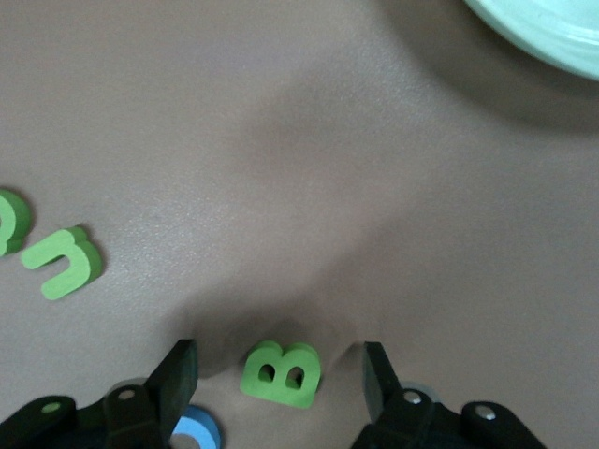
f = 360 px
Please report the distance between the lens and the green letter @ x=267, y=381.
Around 0.146 m

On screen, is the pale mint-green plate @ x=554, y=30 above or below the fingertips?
Above

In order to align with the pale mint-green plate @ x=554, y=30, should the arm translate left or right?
Right

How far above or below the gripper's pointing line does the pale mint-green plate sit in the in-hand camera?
Up: 0.135 m

